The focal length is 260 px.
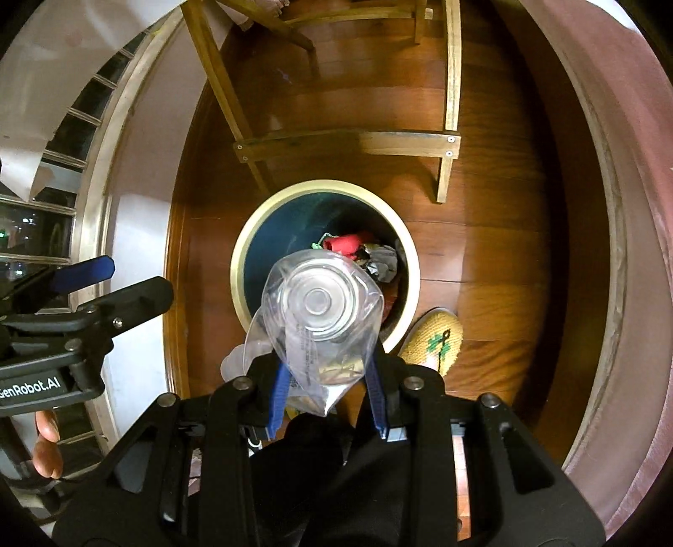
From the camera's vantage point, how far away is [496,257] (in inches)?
18.28

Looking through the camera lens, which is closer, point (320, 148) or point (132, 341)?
point (320, 148)

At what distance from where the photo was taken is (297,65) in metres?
0.617

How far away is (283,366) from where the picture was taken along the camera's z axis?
0.099 metres

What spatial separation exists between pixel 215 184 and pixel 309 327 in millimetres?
671

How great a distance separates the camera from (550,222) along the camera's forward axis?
0.423 m

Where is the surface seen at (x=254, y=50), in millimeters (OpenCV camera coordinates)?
(-274, -773, 669)

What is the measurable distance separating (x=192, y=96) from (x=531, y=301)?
1.046 meters

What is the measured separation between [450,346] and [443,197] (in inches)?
11.89

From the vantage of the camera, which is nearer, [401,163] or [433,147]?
[433,147]

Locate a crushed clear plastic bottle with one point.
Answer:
[320, 312]

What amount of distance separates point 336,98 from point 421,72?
0.820ft

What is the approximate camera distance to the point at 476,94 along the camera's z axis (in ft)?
1.572

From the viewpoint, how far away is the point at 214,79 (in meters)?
0.332

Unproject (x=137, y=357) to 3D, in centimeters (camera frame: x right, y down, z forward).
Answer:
(-52.2, 25.3, 52.8)

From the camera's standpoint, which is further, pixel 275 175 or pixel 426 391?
pixel 275 175

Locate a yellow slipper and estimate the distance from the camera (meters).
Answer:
[434,341], 0.474 meters

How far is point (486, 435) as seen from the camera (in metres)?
0.052

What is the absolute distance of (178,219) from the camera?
0.622 meters
